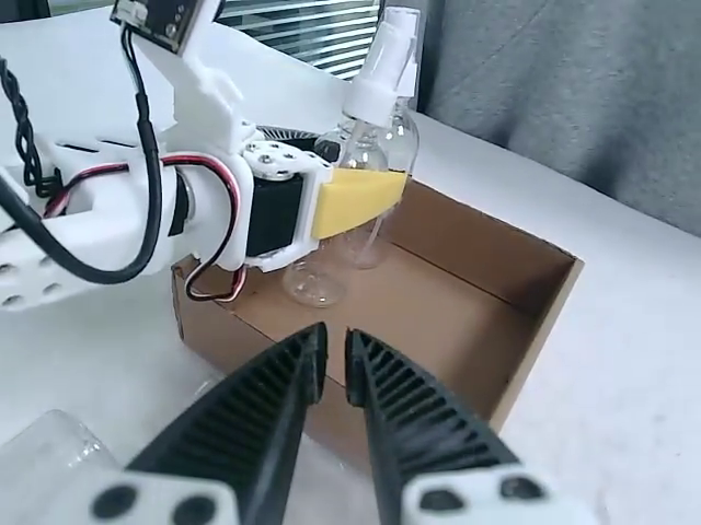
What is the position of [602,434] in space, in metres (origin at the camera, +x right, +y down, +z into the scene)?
(0.123, 0.087, 0.251)

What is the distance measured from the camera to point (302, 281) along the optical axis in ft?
0.979

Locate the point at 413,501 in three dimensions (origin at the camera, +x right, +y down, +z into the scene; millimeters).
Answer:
(8, 36, 74)

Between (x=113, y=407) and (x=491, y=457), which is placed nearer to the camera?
(x=491, y=457)

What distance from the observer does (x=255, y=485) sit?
79mm

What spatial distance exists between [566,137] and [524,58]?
8.0 cm

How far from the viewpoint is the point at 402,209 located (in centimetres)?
33.1

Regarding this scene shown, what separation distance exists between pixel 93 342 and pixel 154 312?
0.107 feet

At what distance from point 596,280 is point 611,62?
0.182 metres

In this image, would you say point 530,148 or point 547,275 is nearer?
point 547,275

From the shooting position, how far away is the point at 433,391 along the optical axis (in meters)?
0.108

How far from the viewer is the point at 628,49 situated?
38.3cm

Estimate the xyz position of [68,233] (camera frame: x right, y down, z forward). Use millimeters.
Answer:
(-80, -8, 136)

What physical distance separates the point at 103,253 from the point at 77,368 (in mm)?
116

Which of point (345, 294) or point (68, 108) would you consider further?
point (68, 108)

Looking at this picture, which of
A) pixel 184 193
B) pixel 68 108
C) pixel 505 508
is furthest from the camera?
pixel 68 108

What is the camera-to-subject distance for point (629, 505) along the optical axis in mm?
224

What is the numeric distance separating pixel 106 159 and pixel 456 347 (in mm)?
200

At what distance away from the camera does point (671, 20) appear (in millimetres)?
352

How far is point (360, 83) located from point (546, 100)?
0.276 metres

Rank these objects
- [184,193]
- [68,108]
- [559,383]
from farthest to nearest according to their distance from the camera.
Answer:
[68,108], [559,383], [184,193]

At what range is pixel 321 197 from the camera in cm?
19.3

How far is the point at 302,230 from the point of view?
19.6 centimetres
